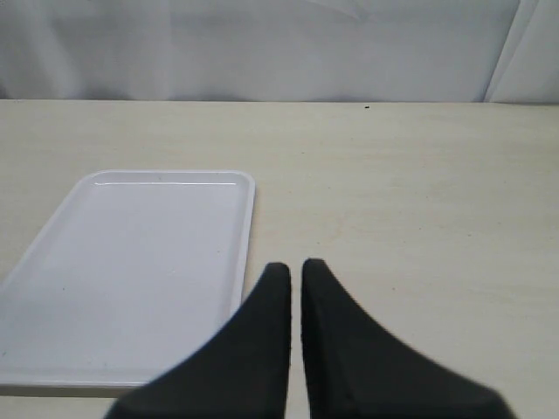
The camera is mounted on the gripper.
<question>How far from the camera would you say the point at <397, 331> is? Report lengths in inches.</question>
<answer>The depth is 13.2 in.</answer>
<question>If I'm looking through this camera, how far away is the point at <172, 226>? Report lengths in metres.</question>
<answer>0.447 m.</answer>
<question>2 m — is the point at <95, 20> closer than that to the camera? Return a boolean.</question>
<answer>true</answer>
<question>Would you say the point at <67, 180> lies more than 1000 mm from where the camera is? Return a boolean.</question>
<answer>false</answer>
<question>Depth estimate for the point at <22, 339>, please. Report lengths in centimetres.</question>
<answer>I'd estimate 33.5 cm.</answer>
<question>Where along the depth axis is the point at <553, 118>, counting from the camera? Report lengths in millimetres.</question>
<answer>Somewhere near 658 mm.</answer>
